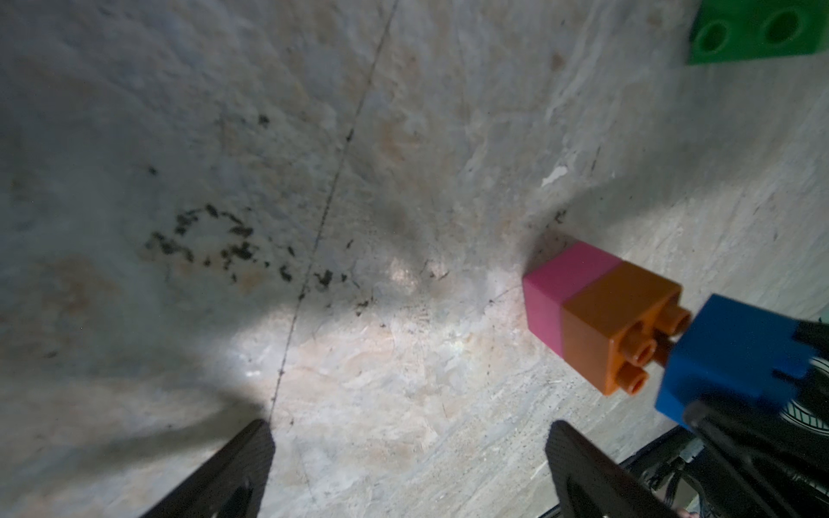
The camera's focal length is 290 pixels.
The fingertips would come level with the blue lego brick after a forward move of 0.7 cm.
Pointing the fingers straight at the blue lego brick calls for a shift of 10.2 cm to the right and 2.7 cm up.
